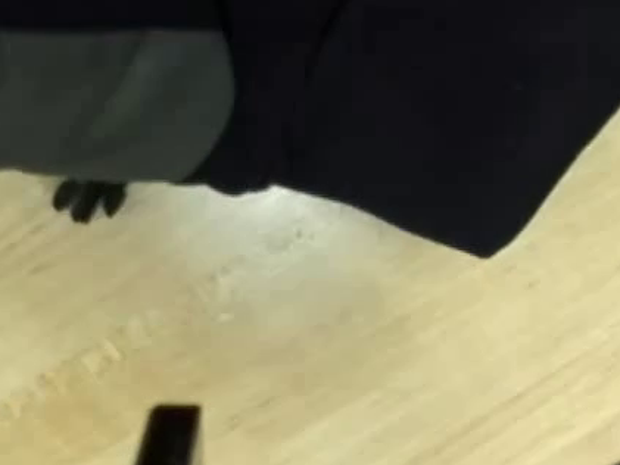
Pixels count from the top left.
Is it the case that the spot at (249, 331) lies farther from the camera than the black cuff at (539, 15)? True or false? True
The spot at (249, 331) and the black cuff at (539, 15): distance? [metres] Estimated: 0.099 metres.
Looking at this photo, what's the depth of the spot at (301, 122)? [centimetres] The camera is 19.0 centimetres from the spot at (301, 122).
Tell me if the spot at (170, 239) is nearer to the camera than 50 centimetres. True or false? True
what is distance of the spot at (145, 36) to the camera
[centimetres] It's 16.5 centimetres away.
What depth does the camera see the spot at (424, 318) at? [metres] The depth is 0.265 metres.
